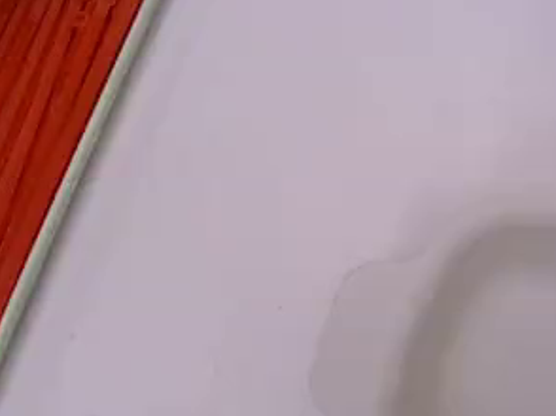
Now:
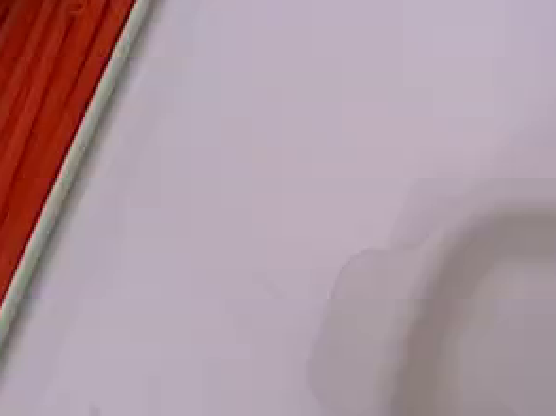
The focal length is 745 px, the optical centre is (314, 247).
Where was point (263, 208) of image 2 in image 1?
[264, 220]
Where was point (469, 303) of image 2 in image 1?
[469, 314]
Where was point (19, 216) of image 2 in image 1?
[21, 228]
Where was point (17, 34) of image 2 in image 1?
[19, 47]
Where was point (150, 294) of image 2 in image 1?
[151, 305]
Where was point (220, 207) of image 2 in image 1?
[220, 218]
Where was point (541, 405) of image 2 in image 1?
out of view
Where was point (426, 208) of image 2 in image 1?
[426, 219]
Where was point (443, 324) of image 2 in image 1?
[443, 335]
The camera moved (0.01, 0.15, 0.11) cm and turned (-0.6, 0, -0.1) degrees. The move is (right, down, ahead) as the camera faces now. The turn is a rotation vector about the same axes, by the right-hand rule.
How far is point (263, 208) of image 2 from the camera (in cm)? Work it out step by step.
Match in image 1: (264, 220)
Lens distortion: small
With the camera's turn undone = (264, 220) rotated by (0.6, 0, 0.1) degrees = (264, 212)
Parallax in y = 212 - 208 = 4 px, too small to triangulate
Estimated depth ≈ 31.9 cm
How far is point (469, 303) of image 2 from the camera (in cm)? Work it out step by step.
Match in image 1: (469, 314)
Lens distortion: small
With the camera's turn undone = (469, 314) rotated by (0.6, 0, 0.1) degrees = (469, 306)
Parallax in y = 306 - 303 = 3 px, too small to triangulate
Estimated depth ≈ 29.4 cm
